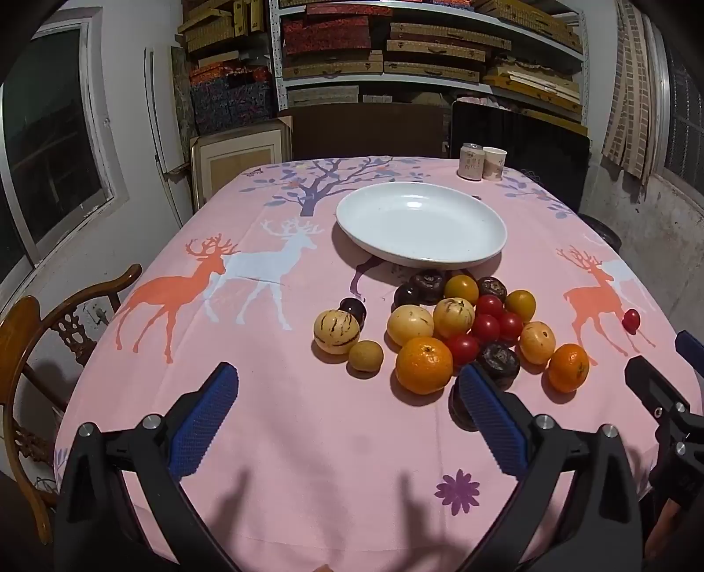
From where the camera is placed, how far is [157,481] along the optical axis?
0.134ft

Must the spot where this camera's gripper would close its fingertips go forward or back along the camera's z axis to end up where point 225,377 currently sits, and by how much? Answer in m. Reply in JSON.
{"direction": "back", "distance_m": 0.035}

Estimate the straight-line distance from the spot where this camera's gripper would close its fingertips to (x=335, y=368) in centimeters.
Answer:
10.7

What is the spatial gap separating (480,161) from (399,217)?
1.156 feet

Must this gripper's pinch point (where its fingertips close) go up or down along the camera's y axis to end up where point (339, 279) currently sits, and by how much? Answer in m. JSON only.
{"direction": "up", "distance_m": 0.047}

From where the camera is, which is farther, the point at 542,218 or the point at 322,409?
the point at 542,218

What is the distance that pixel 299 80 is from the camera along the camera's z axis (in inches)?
44.40

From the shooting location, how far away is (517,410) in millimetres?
67

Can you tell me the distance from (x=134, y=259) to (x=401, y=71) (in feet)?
5.56

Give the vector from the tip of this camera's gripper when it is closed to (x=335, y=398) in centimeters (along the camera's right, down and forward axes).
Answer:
(-1.0, 5.4, 7.8)

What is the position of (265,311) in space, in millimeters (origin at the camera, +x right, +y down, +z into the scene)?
(-89, 24, 284)

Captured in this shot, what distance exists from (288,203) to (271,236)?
0.13 m

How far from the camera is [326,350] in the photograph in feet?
0.76

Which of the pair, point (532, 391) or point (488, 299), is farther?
point (488, 299)

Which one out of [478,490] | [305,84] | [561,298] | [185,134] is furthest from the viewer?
[185,134]

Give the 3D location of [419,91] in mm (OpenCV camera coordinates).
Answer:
(406, -1117, 1187)

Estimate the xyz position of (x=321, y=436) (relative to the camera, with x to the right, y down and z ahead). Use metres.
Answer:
(-0.020, 0.111, 0.184)

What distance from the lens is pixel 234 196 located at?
546mm

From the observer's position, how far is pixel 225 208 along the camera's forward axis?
19.51 inches

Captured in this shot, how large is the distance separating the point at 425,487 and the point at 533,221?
0.51 meters

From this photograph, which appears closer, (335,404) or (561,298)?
(335,404)

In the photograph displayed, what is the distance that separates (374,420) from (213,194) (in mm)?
1632

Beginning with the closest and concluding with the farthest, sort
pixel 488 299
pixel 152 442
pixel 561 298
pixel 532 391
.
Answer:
1. pixel 152 442
2. pixel 532 391
3. pixel 488 299
4. pixel 561 298

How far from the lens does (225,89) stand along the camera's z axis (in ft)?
3.90

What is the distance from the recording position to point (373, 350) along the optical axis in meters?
0.22

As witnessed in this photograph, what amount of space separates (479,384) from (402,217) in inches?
14.85

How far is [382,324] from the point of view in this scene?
270 mm
